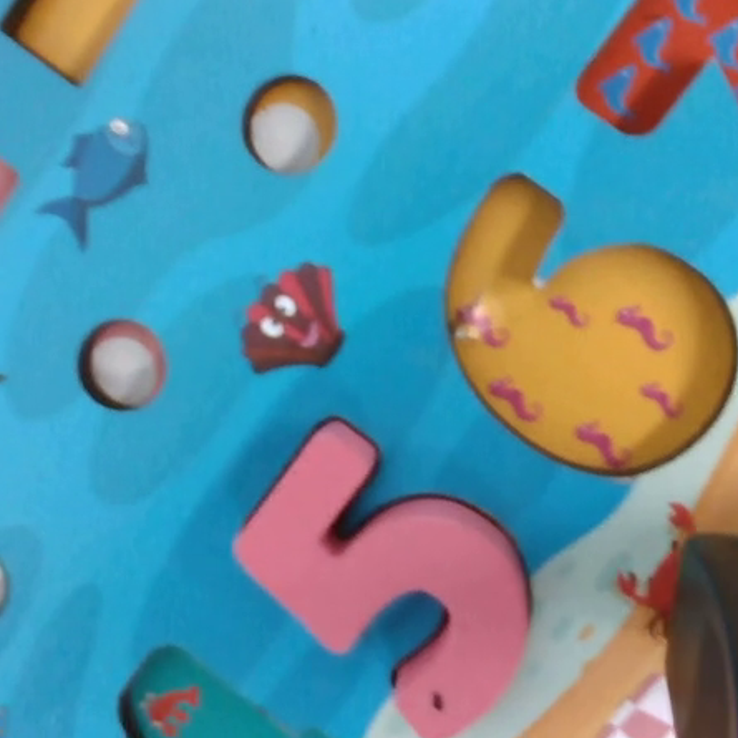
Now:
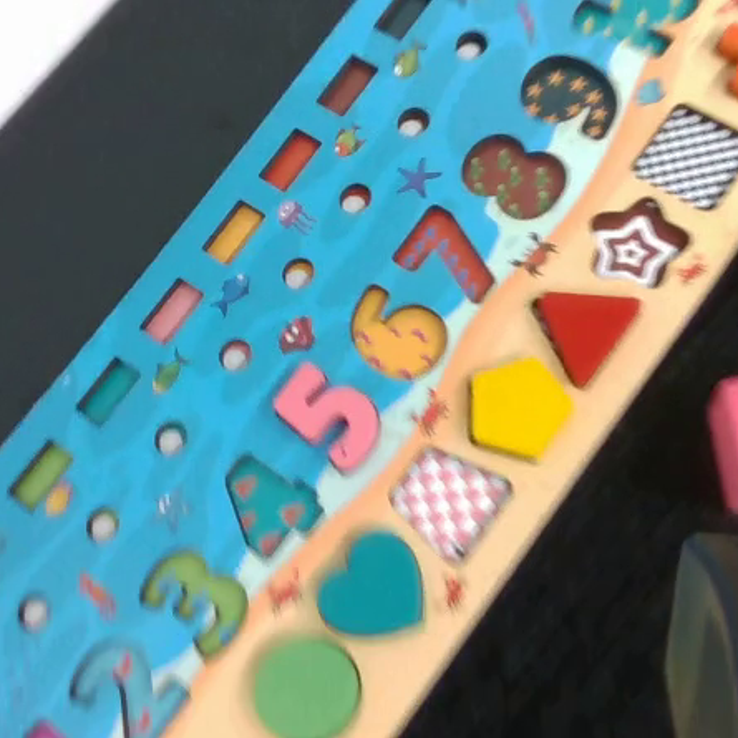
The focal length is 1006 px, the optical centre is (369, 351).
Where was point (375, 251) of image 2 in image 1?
[523, 59]
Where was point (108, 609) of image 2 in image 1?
out of view
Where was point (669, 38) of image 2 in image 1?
out of view
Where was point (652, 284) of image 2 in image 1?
out of view
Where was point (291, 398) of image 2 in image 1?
[281, 531]
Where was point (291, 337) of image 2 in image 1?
[275, 325]
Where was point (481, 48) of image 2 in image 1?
out of view
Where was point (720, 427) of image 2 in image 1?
out of view
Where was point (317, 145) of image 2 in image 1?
out of view
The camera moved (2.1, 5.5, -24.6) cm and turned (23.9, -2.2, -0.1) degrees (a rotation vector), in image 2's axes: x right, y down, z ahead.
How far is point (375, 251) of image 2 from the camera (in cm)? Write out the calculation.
In image 1: (523, 59)
Lens distortion: small
Corrected for the turn = (523, 59) rotated by (-23.9, 2.2, 0.1) degrees = (558, 487)
Disparity in y = 487 - 251 = 236 px
Pixels from centre = 487 - 351 = 136 px
Depth = (focal length * move down - pixels from centre * move ahead) / disparity = (1006 * 5.5 - 136 * (-24.6)) / 236 = (5533 - (-3345.6)) / 236 = 8878.6 / 236 = 37.6 cm
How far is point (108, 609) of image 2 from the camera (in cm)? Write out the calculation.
In image 1: out of view, so can't triangulate
Estimated depth ~ 34.4 cm
